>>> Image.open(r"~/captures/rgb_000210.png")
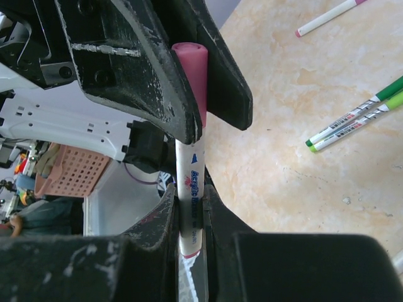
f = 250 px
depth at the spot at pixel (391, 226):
25.5 centimetres
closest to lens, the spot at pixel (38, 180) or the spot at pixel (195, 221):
the spot at pixel (195, 221)
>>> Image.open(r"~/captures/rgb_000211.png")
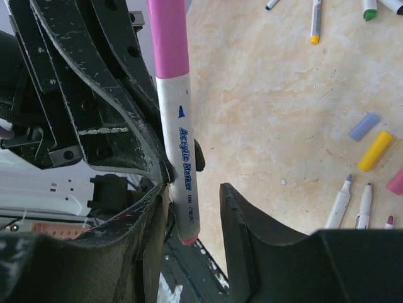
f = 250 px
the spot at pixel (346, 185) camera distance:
25.2 centimetres
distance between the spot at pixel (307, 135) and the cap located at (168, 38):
27.0 centimetres
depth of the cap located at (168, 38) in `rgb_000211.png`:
8.1 centimetres
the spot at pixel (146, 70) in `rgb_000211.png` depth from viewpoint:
13.8 centimetres
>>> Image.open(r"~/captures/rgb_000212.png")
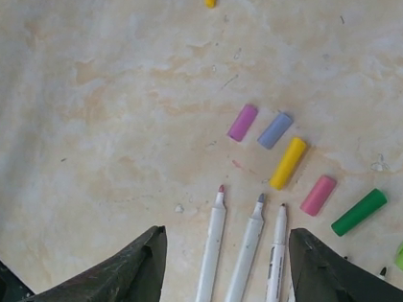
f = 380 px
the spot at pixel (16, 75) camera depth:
50.4 centimetres
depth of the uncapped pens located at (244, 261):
28.5 centimetres
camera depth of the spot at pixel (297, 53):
30.6 centimetres
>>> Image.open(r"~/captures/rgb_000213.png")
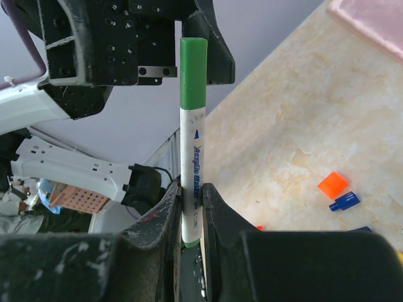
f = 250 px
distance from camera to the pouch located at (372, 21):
39.7 centimetres
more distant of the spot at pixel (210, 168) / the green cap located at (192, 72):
the spot at pixel (210, 168)
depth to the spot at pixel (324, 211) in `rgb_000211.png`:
27.1 centimetres
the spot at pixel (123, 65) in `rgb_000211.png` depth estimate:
13.4 centimetres
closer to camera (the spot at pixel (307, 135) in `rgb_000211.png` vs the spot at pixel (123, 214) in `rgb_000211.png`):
the spot at pixel (123, 214) in `rgb_000211.png`
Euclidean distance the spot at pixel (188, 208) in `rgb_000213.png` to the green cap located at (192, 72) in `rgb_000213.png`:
7.4 centimetres
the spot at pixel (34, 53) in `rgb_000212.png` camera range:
49.2 centimetres
